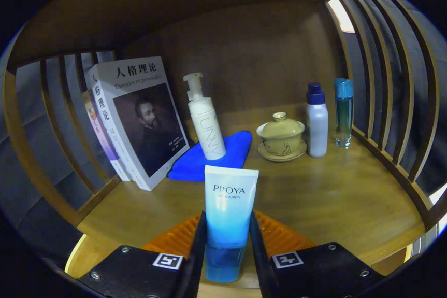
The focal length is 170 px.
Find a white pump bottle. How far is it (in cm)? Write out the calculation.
Location: (205, 121)
Endpoints: (191, 120), (216, 112)
Size in the image = √((216 − 191)² + (120 − 112)²) = 26 px
True size ≈ 4.5 cm
Distance from the camera = focal length × true size ÷ size in the image = 170 × 4.5 ÷ 26 = 29.4 cm
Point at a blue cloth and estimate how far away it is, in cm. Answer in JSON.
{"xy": [224, 161], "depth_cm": 27.6}
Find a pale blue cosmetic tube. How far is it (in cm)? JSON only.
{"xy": [227, 218], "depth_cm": 11.8}
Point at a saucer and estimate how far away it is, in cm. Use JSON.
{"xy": [282, 158], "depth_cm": 25.3}
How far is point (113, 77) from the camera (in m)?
0.216
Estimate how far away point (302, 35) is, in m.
0.257
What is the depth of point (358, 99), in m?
0.244
